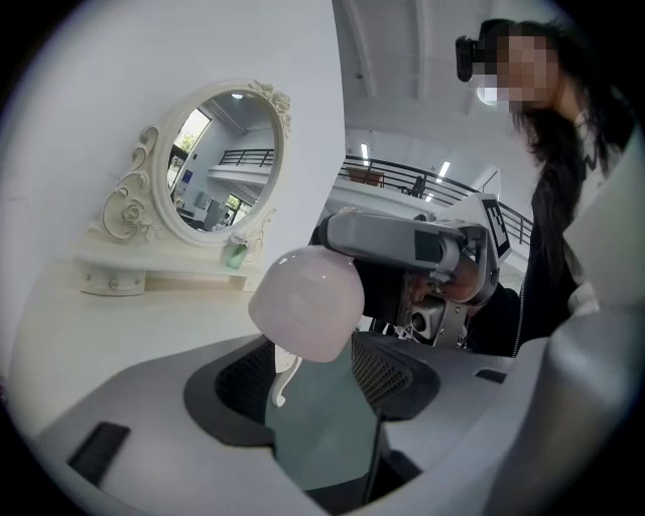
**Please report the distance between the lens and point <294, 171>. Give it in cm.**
Depth: 75 centimetres.

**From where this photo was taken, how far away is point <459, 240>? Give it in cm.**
That's 9 centimetres.

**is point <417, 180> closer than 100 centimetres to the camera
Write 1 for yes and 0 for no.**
0

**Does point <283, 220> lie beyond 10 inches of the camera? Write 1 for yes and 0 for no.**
1

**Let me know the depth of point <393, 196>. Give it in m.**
I'd estimate 2.71 metres.

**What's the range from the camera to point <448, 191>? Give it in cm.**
Looks like 289 centimetres.

